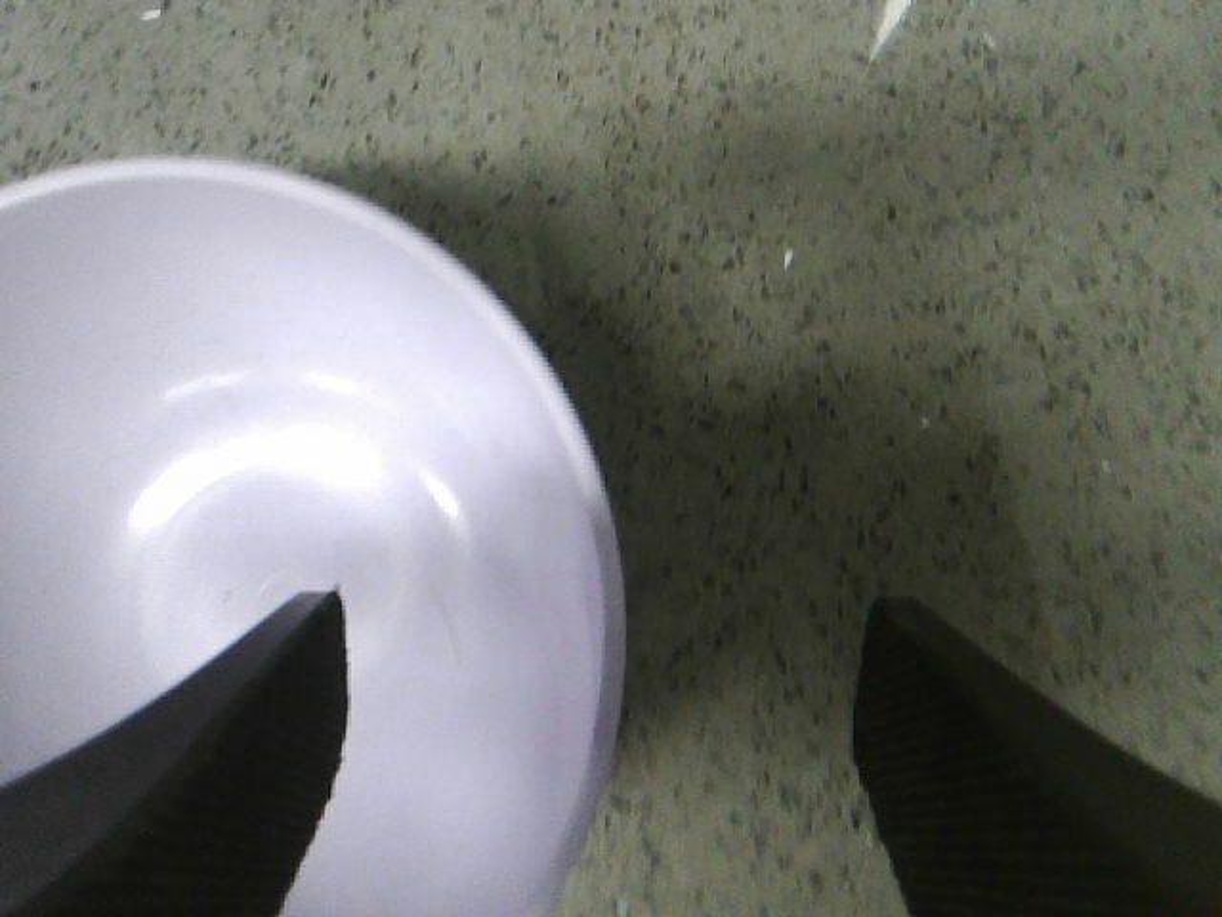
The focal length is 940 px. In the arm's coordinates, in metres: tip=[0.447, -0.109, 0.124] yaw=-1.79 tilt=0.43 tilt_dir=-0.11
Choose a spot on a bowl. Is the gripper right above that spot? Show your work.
Bowl: at (270, 400)
Spot straight below the gripper: (610, 648)
Gap right in the picture ≈ -0.068 m
Gap up in the picture ≈ 0.037 m
Picture right, in the arm's axes = (cos(yaw), sin(yaw)) = (cos(-1.79), sin(-1.79)) = (-0.217, -0.976)
Picture up, in the arm's axes = (-sin(yaw), cos(yaw)) = (0.976, -0.217)
Move = gap right * picture right + gap up * picture up = -0.068 * (-0.217, -0.976) + 0.037 * (0.976, -0.217) = (0.051, 0.058) m
Goal = tip + move = (0.447, -0.109) + (0.051, 0.058) = (0.498, -0.051) m
Distance to move = sqrt(0.051^2 + 0.058^2) = 0.077 m
Lined up (within 0.02 m)? 0.077 >= 0.02, so no
